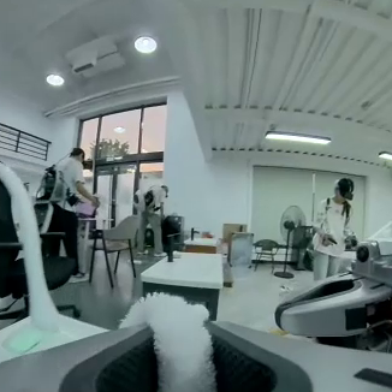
**Work out how much farther the spot at x=310, y=271 lies from the camera than the spot at x=296, y=326 does.**
3.53 m

**Does the spot at x=71, y=312 sit beyond the 2.2 m mark from the camera?**
no

**Tell me the distance from the camera to the spot at x=111, y=163.**
5.67 m

**Along the viewing direction, how far away is the spot at x=320, y=142?**
3.04 m

**Which object has the greater depth, the spot at x=118, y=118 or the spot at x=267, y=259?**
the spot at x=118, y=118

